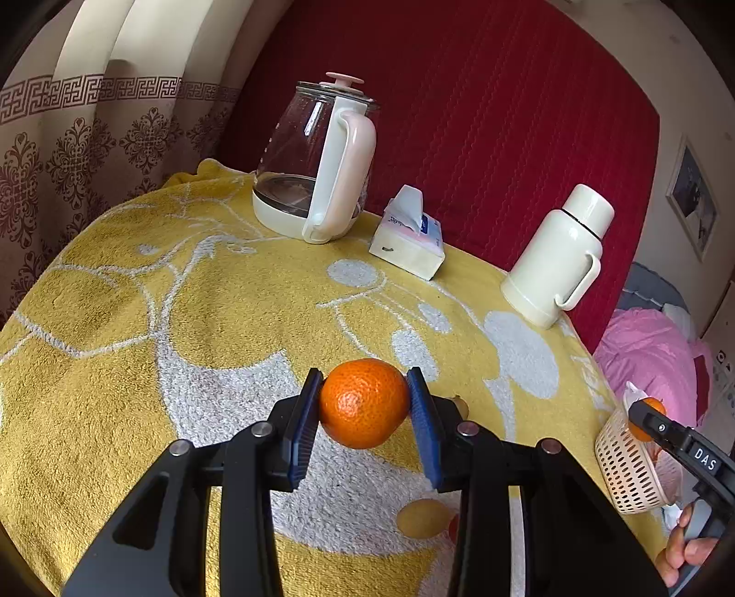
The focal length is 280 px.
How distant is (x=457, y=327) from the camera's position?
292mm

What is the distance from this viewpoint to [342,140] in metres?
0.25

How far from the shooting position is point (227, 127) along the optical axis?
0.74 m

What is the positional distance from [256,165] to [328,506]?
3.082 feet

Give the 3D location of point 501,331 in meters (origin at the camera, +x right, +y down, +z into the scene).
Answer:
(0.176, 0.037, 0.333)

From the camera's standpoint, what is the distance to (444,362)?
250 mm

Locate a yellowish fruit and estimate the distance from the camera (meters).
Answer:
(422, 516), 0.117 meters

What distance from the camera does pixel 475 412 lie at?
0.22 metres

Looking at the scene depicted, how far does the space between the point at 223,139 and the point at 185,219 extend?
72.8 cm

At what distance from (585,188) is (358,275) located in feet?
1.27

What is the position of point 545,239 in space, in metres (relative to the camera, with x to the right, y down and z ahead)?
(0.288, -0.100, 0.376)

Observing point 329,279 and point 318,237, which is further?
point 318,237

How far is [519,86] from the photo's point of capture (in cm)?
66.1

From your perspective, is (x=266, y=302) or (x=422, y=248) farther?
(x=422, y=248)

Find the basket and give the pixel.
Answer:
[620, 459]

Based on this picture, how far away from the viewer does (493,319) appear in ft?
1.16

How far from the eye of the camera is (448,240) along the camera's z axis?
86.9cm

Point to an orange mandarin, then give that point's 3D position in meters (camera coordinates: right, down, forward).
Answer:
(363, 402), at (-0.001, 0.036, 0.099)

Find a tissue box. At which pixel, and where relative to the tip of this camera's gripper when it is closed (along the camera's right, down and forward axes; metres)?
(409,239), offset (0.056, -0.114, 0.212)

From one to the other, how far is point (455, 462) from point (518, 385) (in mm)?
247

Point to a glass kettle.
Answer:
(317, 160)
